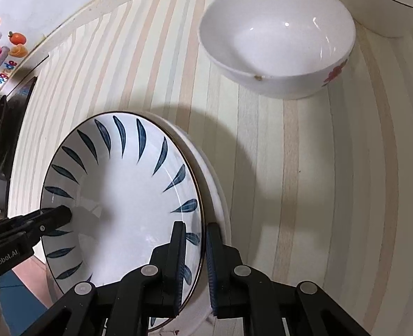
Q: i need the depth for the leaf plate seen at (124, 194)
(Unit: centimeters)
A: 17.4 centimeters
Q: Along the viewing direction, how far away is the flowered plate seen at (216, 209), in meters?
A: 0.120 meters
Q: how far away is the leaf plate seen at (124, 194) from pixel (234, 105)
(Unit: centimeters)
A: 12.0 centimeters
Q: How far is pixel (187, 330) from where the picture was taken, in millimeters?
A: 109 millimeters
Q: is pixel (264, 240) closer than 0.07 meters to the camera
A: no
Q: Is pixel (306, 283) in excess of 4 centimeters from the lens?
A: yes
